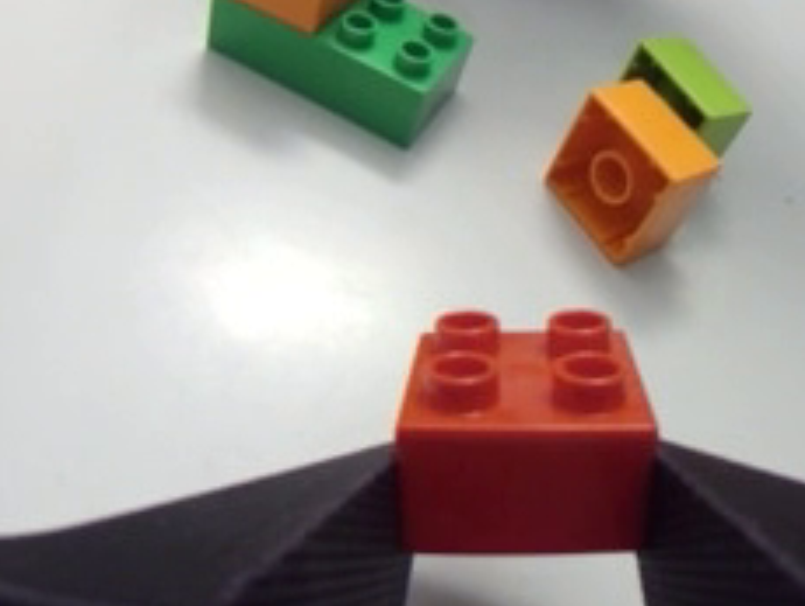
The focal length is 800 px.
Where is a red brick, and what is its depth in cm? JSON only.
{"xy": [530, 422], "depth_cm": 9.8}
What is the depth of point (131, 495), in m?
0.120
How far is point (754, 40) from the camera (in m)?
0.306
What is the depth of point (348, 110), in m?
0.194
